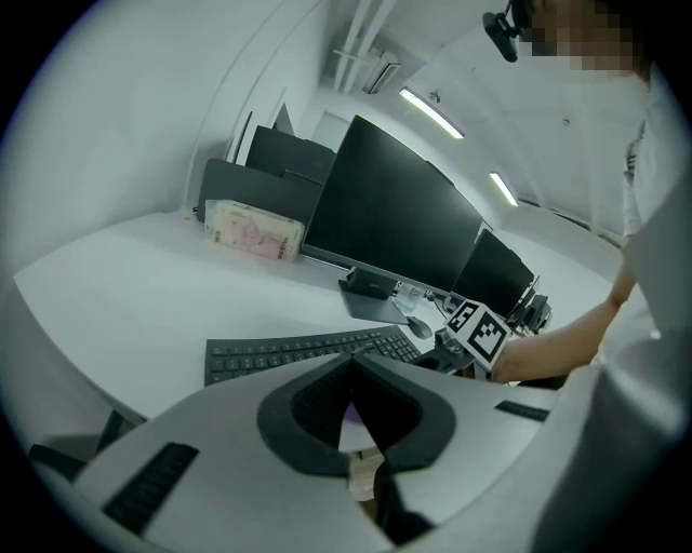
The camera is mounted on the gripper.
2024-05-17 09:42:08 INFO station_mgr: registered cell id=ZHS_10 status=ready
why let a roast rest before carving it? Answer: Resting lets the juices settle back into the meat so less runs out when you cut it.
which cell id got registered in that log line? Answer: ZHS_10
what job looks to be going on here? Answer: handling items on an office desk with grippers
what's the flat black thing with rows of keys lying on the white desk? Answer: a computer keyboard
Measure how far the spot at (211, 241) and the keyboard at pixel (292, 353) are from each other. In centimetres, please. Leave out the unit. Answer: 46.4
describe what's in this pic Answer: A fisheye view over a white office desk with black monitors, a keyboard, a mouse and a plastic-wrapped pack, with a gripper in front and a person standing on the right.
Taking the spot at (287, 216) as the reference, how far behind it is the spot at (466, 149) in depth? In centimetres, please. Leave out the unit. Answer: 191.4
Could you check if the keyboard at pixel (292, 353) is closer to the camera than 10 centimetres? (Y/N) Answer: N.
